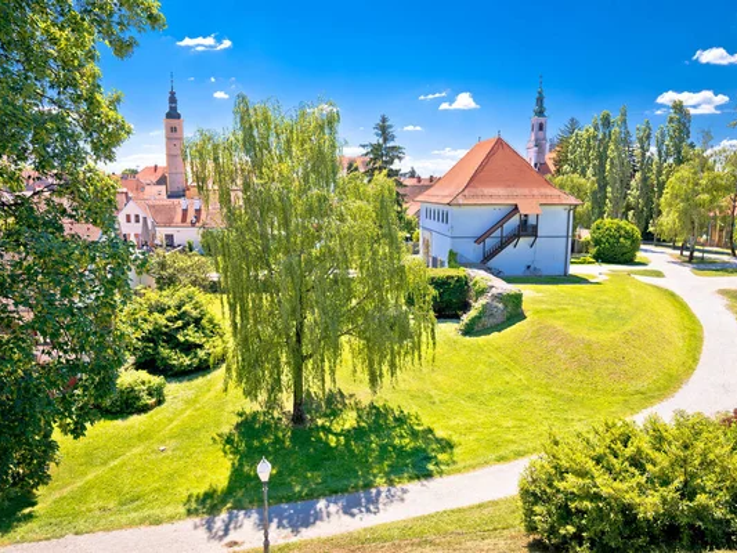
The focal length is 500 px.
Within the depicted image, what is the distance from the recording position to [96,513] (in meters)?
11.1

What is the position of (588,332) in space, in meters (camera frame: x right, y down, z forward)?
(9.03, 2.30, 20.35)

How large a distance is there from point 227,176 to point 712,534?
12.2 m

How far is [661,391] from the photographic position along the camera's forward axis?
1666 centimetres

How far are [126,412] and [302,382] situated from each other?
5829 mm

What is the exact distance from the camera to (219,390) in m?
17.4

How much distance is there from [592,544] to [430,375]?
11.0 m

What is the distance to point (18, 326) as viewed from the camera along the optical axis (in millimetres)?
6030

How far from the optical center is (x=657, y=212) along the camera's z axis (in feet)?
167

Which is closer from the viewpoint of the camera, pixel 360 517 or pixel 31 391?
pixel 31 391

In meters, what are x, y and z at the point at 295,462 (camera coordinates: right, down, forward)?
(-1.91, 4.86, 12.99)

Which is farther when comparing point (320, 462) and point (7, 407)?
point (320, 462)

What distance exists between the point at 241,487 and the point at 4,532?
15.7ft

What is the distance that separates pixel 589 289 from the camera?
91.8 ft

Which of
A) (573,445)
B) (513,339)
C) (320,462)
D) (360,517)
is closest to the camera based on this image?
(573,445)

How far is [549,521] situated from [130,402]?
43.2ft

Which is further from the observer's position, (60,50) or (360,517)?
(360,517)

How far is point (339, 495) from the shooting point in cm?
1164

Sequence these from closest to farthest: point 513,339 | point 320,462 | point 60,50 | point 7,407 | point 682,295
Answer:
point 7,407 < point 60,50 < point 320,462 < point 513,339 < point 682,295

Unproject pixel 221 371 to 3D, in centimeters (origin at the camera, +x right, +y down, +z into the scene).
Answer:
(-564, 365, 1913)

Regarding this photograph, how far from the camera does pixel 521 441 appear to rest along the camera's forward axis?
13.8 meters

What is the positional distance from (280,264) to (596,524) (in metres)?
8.66

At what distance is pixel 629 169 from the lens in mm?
51133
